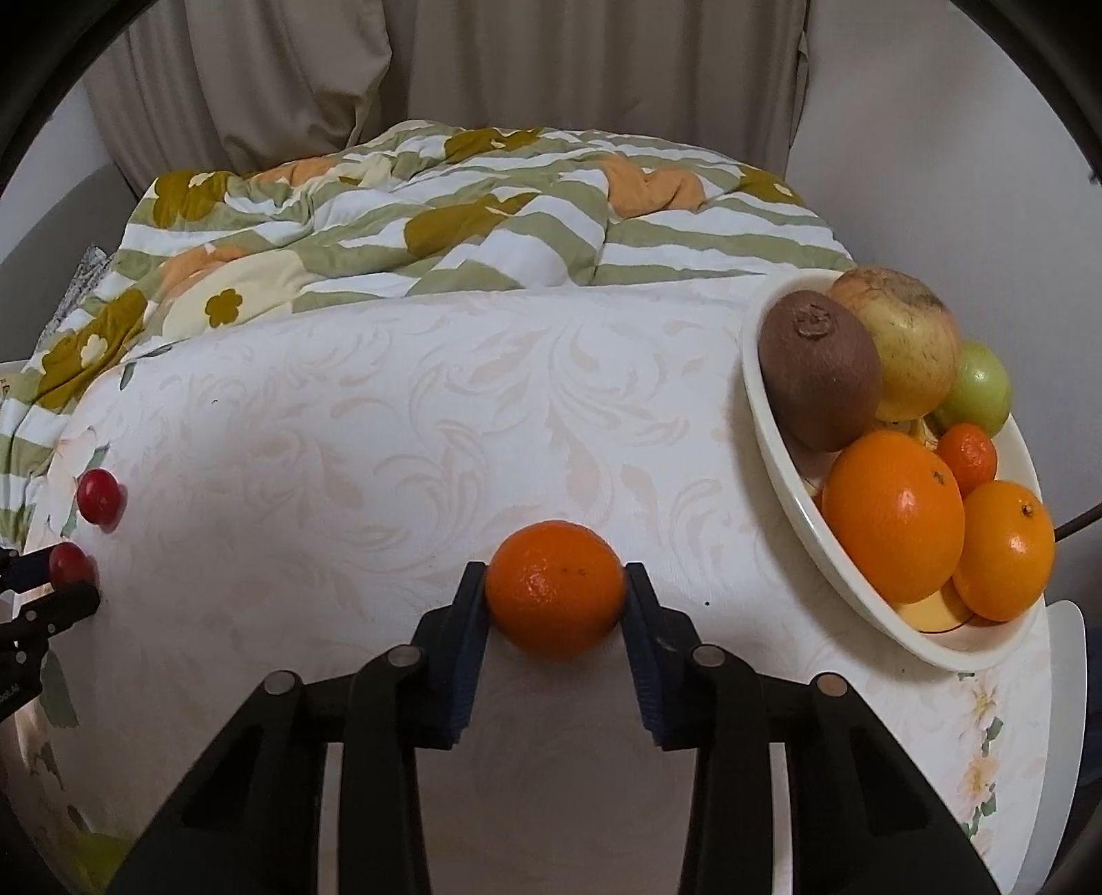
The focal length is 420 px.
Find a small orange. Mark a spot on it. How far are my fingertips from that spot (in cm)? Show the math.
Where the fingertips would meet: pixel (555, 587), depth ≈ 12.9 cm
Small orange: pixel (556, 585), depth ≈ 9.9 cm
Forward = object depth − fingertip depth = 9.9 − 12.9 = -3.0 cm
Right of the fingertips ≈ 0.0 cm
Down from the fingertips ≈ -0.9 cm
Distance = √(forward² + right² + down²) = √((-3.0)² + 0.0² + (-0.9)²) = 3.1 cm
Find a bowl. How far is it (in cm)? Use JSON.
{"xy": [782, 451], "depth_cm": 11.3}
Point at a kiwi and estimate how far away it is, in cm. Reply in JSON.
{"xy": [820, 361], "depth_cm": 10.5}
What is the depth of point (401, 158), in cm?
68.2
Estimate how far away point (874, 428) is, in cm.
15.0
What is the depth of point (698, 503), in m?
0.143
